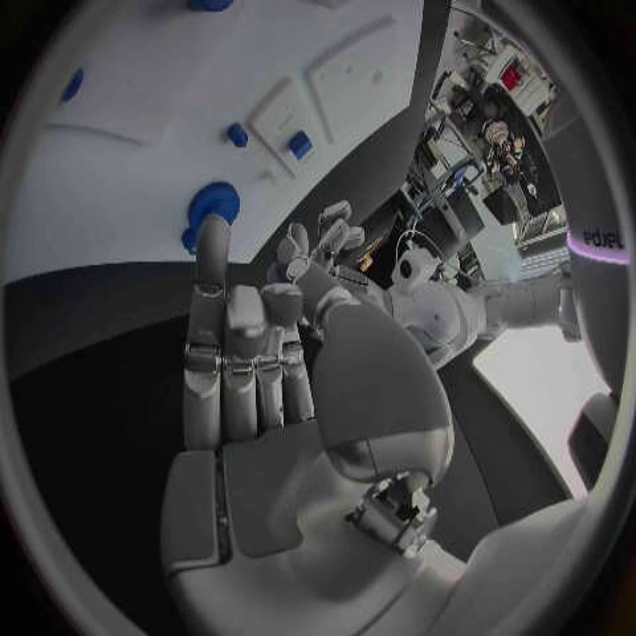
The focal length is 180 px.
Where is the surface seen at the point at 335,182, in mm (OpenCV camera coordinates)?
(44, -209, 306)

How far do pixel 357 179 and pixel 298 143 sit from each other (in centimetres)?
23.9

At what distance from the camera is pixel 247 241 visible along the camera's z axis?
0.933ft

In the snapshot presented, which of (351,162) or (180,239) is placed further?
(351,162)

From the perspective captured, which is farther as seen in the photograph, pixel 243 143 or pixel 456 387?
pixel 456 387

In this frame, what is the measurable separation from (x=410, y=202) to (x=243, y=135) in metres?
1.17

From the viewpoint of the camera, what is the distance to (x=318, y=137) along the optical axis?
7.14 inches

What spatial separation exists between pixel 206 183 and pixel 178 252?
0.282 feet

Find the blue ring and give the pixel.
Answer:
(212,207)

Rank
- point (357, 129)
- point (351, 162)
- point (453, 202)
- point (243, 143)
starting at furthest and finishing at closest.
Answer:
point (453, 202) → point (351, 162) → point (357, 129) → point (243, 143)

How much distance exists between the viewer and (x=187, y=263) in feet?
0.72

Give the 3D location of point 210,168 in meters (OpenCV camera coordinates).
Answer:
(-0.101, -0.117, 0.135)

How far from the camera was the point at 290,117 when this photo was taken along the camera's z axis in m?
0.13

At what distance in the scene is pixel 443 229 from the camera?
970 millimetres

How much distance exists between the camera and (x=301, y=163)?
8.17 inches

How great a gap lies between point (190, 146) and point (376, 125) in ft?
0.88

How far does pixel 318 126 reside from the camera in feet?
0.55

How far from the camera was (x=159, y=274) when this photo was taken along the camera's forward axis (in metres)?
0.19
